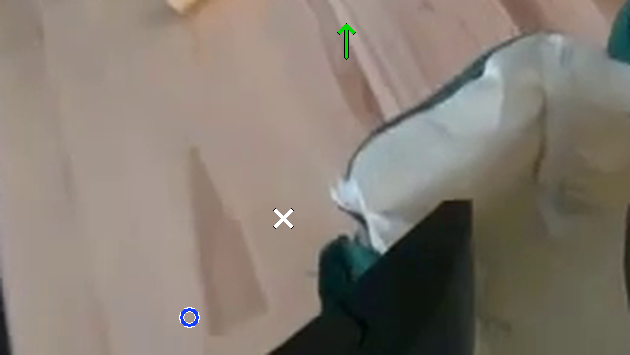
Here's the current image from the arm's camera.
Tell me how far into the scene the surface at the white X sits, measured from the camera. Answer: 43.5 cm.
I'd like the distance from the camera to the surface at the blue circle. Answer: 43.3 cm.
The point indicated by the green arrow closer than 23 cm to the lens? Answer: No.
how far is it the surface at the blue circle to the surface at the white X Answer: 6.8 cm.
